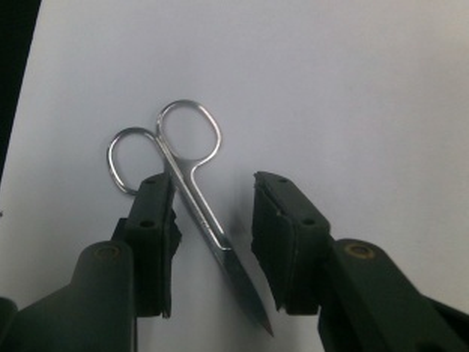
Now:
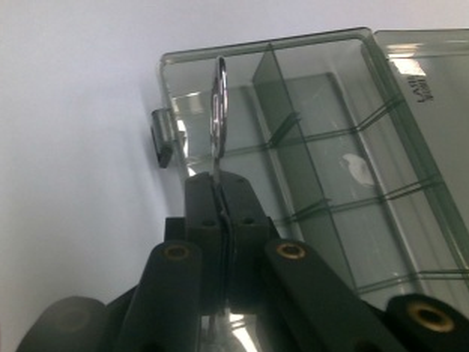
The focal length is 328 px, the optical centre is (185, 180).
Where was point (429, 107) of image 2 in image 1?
out of view
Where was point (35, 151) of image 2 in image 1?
[343, 56]
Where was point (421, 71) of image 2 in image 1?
out of view
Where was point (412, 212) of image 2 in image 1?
out of view
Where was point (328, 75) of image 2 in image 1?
out of view
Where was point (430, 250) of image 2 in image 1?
out of view
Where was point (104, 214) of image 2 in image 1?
[441, 185]
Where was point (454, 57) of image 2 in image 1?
out of view
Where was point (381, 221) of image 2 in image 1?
out of view
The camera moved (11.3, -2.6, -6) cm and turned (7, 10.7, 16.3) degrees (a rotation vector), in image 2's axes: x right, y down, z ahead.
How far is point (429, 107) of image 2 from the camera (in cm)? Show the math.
In image 1: out of view, so can't triangulate
Depth: about 22.2 cm
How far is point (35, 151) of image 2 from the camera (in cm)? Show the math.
In image 1: (343, 56)
Lens distortion: small
Corrected for the turn = (343, 56) rotated by (-7, -10.7, -16.3) degrees = (238, 78)
Disparity in x = 238 - 35 = 203 px
Pixels from centre = 238 - 185 = 53 px
Depth = (focal length * move right - pixels from centre * move ahead) / disparity = (328 * 11.3 - 53 * (-6)) / 203 = (3706.4 - (-318)) / 203 = 4024.4 / 203 = 19.8 cm
